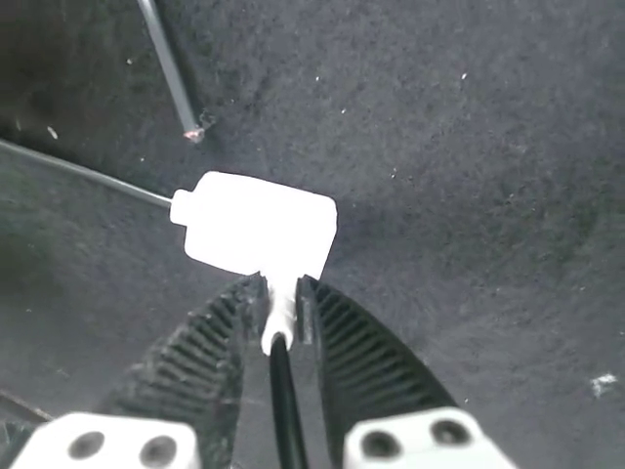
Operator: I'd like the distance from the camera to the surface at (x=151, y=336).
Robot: Somewhere near 0.199m.
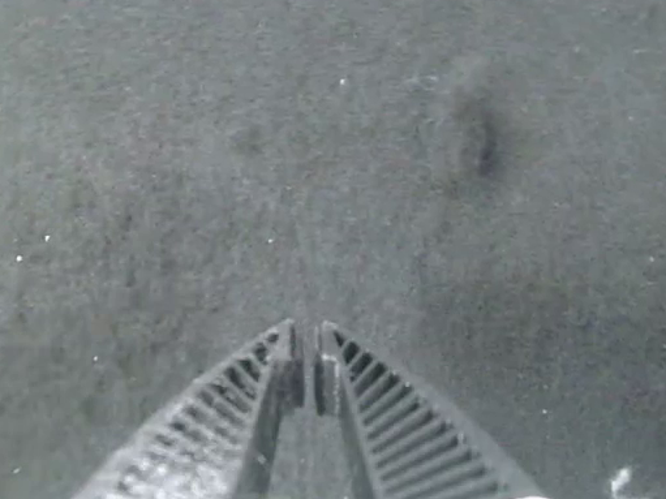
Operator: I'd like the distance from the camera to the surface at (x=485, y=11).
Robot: Somewhere near 0.190m.
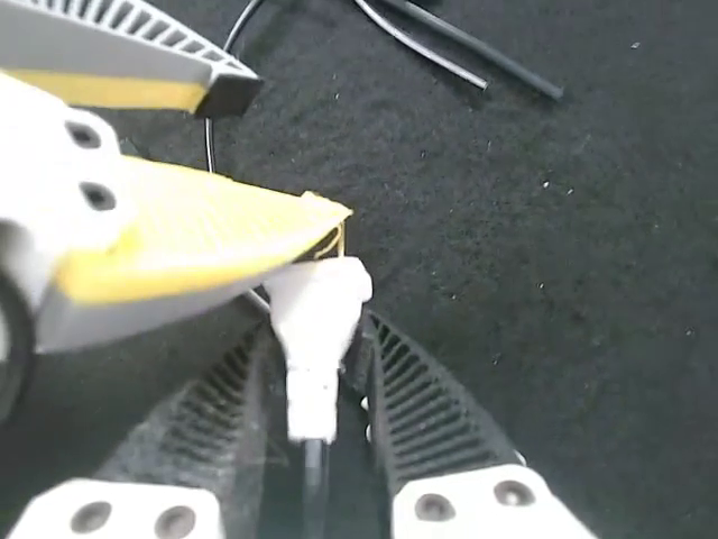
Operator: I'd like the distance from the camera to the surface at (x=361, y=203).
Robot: Somewhere near 0.210m.
